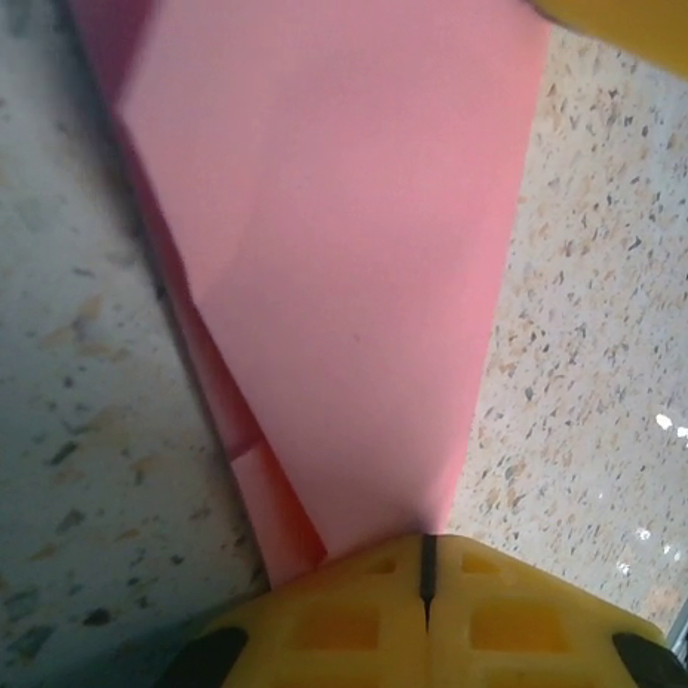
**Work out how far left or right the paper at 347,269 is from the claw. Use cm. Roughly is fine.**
Left 1 centimetre

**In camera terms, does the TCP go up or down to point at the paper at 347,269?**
Up

